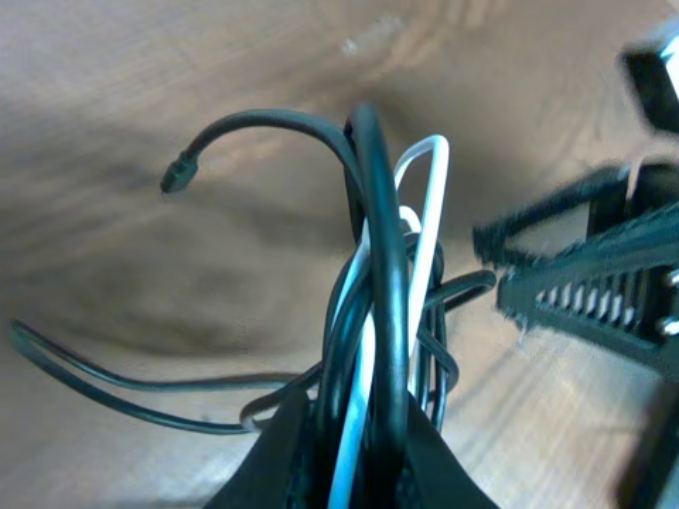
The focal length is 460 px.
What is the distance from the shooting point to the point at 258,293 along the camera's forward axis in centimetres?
31.0

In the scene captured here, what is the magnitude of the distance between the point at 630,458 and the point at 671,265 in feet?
0.928

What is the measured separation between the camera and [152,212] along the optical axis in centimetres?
30.5

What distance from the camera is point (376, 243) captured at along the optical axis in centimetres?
7.7

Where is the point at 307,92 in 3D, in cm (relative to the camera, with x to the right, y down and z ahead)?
(-2.6, -13.4, 38.1)

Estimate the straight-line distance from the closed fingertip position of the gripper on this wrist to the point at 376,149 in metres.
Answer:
0.054

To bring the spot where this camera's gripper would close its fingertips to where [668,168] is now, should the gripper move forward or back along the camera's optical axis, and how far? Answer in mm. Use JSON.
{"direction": "forward", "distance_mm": 109}

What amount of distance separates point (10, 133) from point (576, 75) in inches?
21.39

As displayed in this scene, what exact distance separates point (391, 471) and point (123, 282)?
25.5cm

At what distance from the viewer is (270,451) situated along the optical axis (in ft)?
0.219

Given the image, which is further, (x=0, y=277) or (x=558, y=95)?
(x=558, y=95)

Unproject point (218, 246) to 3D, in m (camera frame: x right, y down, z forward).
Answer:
(-0.081, -0.005, 0.312)

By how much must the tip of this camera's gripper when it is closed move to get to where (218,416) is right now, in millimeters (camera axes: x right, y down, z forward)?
(-74, 63, 181)

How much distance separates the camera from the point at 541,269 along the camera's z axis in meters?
0.173

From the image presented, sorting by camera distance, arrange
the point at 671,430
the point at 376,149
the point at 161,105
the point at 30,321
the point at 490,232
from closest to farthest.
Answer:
1. the point at 376,149
2. the point at 490,232
3. the point at 30,321
4. the point at 161,105
5. the point at 671,430

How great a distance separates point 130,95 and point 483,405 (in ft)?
1.111

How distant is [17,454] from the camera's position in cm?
24.0

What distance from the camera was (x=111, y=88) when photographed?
32.7 centimetres

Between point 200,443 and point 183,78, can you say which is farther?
point 183,78

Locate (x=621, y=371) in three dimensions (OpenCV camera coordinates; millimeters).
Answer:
(242, 100, 384)

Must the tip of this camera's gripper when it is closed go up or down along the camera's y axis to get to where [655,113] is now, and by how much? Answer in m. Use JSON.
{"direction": "up", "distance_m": 0.091}

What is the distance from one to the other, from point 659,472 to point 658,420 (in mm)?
52

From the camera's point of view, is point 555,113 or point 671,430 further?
point 555,113

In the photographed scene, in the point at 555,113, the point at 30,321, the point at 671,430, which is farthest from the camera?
the point at 555,113

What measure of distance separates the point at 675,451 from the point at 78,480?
41.3 cm

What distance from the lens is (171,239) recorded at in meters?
0.304

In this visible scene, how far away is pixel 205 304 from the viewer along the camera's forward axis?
29.6 cm
